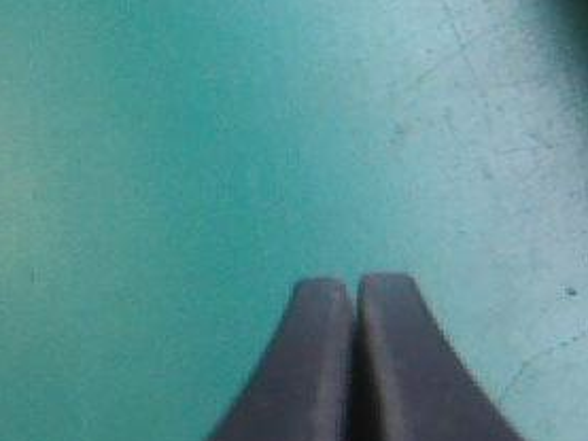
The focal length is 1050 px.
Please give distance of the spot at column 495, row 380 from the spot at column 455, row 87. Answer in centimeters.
About 10.4 cm.

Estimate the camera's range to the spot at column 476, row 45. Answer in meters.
About 0.379 m.

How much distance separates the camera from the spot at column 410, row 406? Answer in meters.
About 0.090 m.

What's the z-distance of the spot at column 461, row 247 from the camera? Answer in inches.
About 14.1 in.

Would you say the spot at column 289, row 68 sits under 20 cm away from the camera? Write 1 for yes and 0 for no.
0

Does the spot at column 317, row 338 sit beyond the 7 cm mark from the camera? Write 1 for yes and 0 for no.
1

